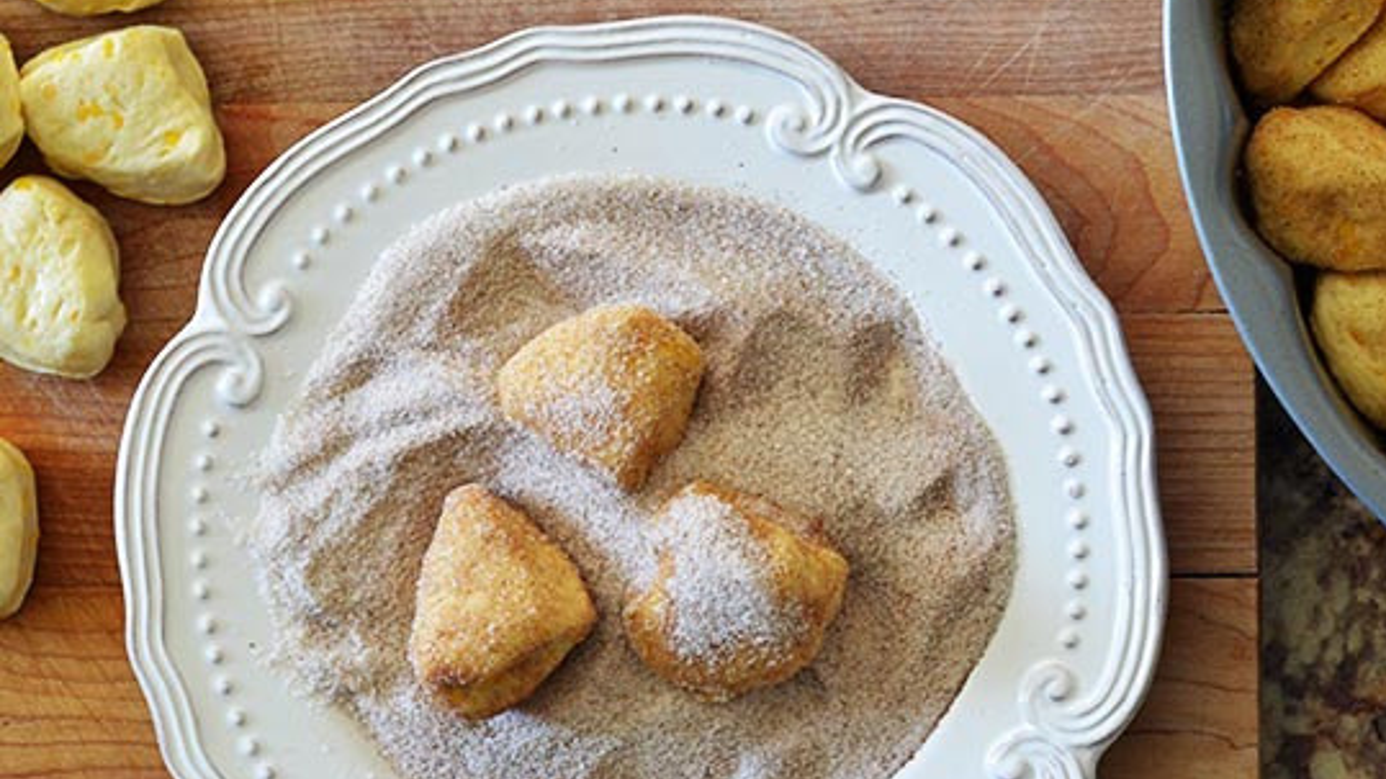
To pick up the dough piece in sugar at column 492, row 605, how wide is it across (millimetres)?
Approx. 37 mm.
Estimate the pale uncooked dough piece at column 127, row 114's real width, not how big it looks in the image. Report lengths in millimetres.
Approx. 49 mm.
